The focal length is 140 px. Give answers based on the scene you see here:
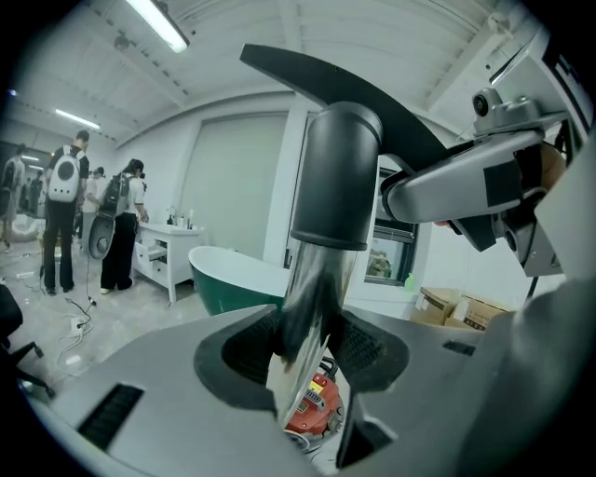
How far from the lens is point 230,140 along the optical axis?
1659mm

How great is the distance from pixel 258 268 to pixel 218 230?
816 mm

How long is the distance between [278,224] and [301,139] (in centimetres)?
106.6

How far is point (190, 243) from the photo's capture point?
1.337 meters

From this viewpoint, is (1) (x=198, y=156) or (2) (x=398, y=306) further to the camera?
(1) (x=198, y=156)

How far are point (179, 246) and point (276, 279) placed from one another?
1.057m

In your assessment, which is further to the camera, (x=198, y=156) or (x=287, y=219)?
(x=198, y=156)

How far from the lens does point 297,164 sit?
1.507 meters

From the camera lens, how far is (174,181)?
157.6 centimetres

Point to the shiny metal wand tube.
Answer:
(312, 280)

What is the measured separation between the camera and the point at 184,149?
1570mm

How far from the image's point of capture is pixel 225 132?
1.666m

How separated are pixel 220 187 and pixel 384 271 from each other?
243.6cm

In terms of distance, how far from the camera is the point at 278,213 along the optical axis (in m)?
1.473

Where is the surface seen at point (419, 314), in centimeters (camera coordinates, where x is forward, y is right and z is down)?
(114.9, 130.9, 85.7)

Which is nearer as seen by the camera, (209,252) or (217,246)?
(209,252)

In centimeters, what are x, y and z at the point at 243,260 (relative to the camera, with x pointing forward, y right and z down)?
(136.6, -57.4, 24.5)

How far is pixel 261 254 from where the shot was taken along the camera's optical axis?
1.627 meters
